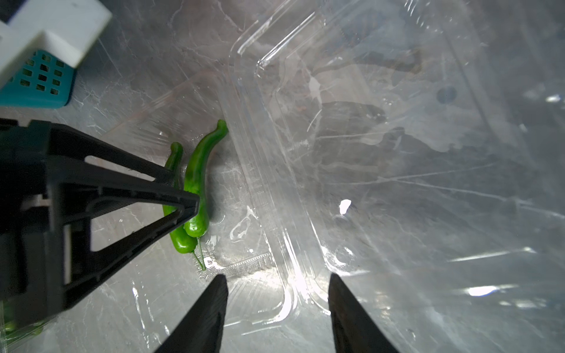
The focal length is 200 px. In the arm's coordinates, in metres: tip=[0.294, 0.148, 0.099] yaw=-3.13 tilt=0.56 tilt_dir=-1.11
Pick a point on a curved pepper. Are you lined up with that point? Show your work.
Curved pepper: pixel (197, 224)
Going straight down, the gripper lands at: (303, 235)
Gap right in the picture ≈ -0.096 m
Gap up in the picture ≈ 0.008 m
Picture right, in the arm's axes = (cos(yaw), sin(yaw)) = (cos(-3.13), sin(-3.13)) = (-1.000, -0.012)
Picture up, in the arm's axes = (-sin(yaw), cos(yaw)) = (0.012, -1.000)
Move = gap right × picture right + gap up × picture up = -0.096 × (-1.000, -0.012) + 0.008 × (0.012, -1.000) = (0.096, -0.007) m
New position = tip + move = (0.294, 0.148) + (0.096, -0.007) = (0.390, 0.141) m
Distance to move = √(0.096² + (-0.007)²) = 0.096 m
Lined up (within 0.02 m)? 0.096 ≥ 0.02, so no
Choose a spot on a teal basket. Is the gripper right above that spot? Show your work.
Teal basket: pixel (42, 82)
Going straight down, the gripper lands at: (303, 235)
Gap right in the picture ≈ -0.294 m
Gap up in the picture ≈ 0.150 m
Picture right, in the arm's axes = (cos(yaw), sin(yaw)) = (cos(-3.13), sin(-3.13)) = (-1.000, -0.012)
Picture up, in the arm's axes = (-sin(yaw), cos(yaw)) = (0.012, -1.000)
Move = gap right × picture right + gap up × picture up = -0.294 × (-1.000, -0.012) + 0.150 × (0.012, -1.000) = (0.296, -0.146) m
New position = tip + move = (0.294, 0.148) + (0.296, -0.146) = (0.590, 0.002) m
Distance to move = √(0.296² + (-0.146)²) = 0.330 m
Lined up (within 0.02 m)? 0.330 ≥ 0.02, so no
